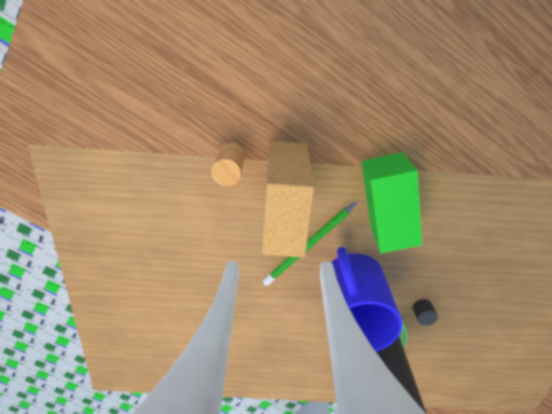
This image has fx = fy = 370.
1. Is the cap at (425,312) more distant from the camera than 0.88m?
No.
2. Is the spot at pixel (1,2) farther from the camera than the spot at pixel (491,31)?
Yes.
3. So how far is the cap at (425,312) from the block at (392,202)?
~0.176m.
